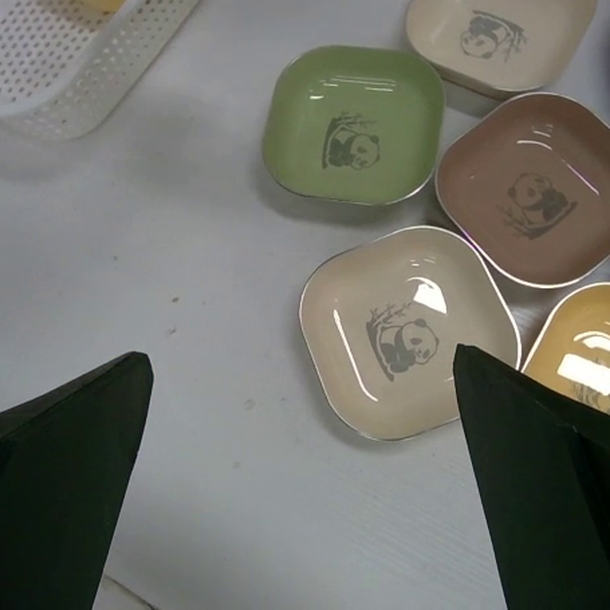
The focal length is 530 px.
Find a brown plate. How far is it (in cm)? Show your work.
Location: (549, 191)
Edges: (484, 120), (607, 255)
Size in the image = √((607 − 484)² + (255 − 120)²) = 183 px
Real size ≈ 14.0 cm
Distance = focal length × real size / size in the image = 530 × 14.0 / 183 = 40.5 cm
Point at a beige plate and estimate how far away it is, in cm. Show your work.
Location: (388, 309)
Edges: (317, 369), (500, 296)
Size in the image = √((500 − 317)² + (369 − 296)²) = 197 px
Real size ≈ 14.8 cm
Distance = focal length × real size / size in the image = 530 × 14.8 / 197 = 39.8 cm
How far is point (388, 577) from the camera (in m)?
0.368
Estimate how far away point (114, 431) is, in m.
0.122
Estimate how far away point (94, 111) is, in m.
0.467
